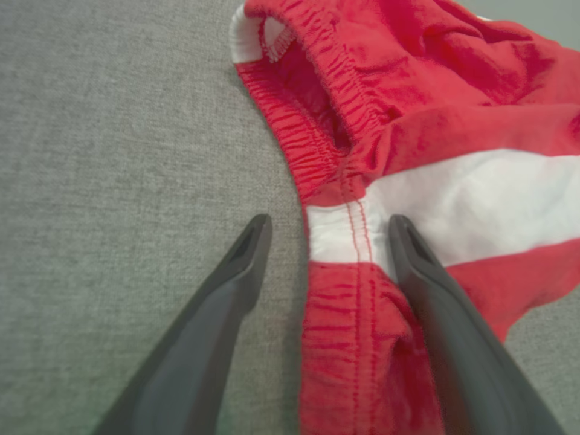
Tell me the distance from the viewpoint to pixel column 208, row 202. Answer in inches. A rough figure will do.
4 inches
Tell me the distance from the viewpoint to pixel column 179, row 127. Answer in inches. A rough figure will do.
4 inches
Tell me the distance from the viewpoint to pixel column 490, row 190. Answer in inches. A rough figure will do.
3 inches
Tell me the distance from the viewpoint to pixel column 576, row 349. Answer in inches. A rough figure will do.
5 inches
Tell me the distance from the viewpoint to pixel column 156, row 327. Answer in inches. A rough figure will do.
3 inches
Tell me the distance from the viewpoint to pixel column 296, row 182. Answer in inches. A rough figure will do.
4 inches
